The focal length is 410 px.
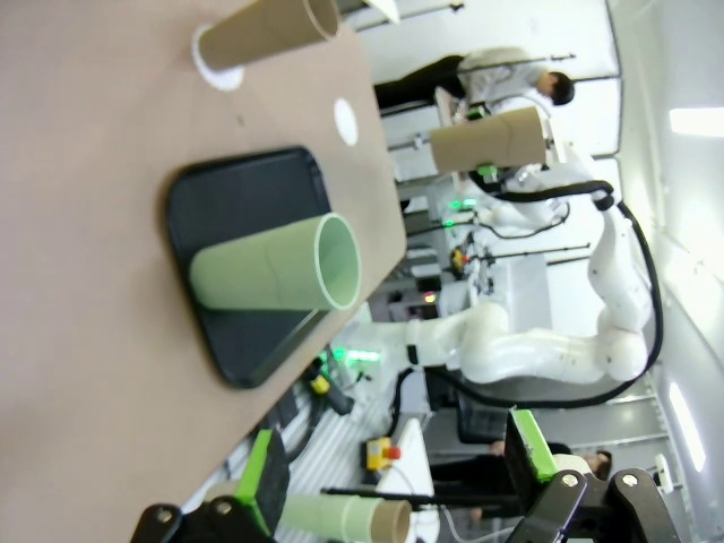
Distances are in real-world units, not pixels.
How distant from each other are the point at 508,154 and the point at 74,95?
1.739 ft

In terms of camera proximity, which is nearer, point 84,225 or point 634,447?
point 84,225

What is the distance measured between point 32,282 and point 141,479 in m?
0.201

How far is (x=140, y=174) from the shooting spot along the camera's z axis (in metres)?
0.350

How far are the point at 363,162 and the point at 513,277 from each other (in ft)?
6.154

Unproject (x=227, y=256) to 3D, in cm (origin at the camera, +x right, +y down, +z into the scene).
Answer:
(-12.8, -2.1, 37.8)

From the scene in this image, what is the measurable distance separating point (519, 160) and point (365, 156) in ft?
1.338

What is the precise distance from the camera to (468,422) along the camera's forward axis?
3.021 metres

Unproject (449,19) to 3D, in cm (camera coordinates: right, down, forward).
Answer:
(71.5, -213.2, 288.2)

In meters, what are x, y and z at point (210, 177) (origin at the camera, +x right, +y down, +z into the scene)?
(-0.173, -0.116, 0.439)

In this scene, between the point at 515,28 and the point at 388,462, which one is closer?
the point at 388,462

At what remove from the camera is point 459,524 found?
2562 mm

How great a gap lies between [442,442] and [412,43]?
3509 mm

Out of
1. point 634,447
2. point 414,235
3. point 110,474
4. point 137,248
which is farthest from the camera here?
point 634,447

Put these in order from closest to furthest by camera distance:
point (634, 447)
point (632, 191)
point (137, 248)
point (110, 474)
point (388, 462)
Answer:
point (110, 474), point (137, 248), point (388, 462), point (634, 447), point (632, 191)

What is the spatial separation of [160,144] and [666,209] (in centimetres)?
432.8

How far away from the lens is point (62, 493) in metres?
0.234

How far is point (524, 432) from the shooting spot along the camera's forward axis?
113 mm

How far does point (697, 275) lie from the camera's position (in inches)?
104.88

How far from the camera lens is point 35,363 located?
0.781 ft

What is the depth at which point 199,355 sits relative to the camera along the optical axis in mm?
405

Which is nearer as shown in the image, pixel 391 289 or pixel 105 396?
pixel 105 396

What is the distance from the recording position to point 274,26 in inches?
14.69
